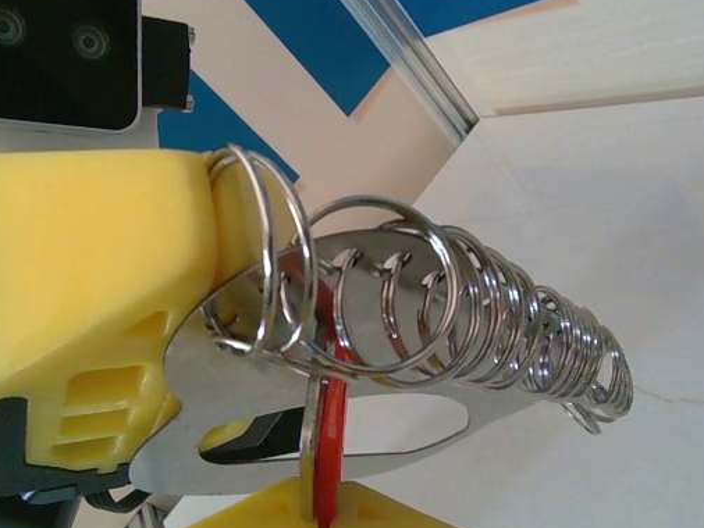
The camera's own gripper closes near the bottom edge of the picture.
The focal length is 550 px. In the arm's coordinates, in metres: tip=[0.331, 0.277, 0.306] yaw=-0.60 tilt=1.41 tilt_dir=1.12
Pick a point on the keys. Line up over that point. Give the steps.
Keys: pixel (326, 439)
Spot straight below the gripper: (329, 509)
Error right in the image ≈ 0.013 m
Error up in the image ≈ -0.002 m
Image right, in the arm's axes = (cos(yaw), sin(yaw)) = (cos(-0.60), sin(-0.60)) = (0.825, -0.565)
Image up, in the arm's axes = (-sin(yaw), cos(yaw)) = (0.565, 0.825)
Move = error right * image right + error up * image up = 0.013 * (0.825, -0.565) + (-0.002) * (0.565, 0.825) = (0.010, -0.009) m
Target = tip + move = (0.331, 0.277) + (0.010, -0.009) = (0.341, 0.268) m
Length of the move = sqrt(0.010^2 + (-0.009)^2) = 0.013 m
Lined up before the move (within 0.02 m)? 0.013 < 0.02, so yes
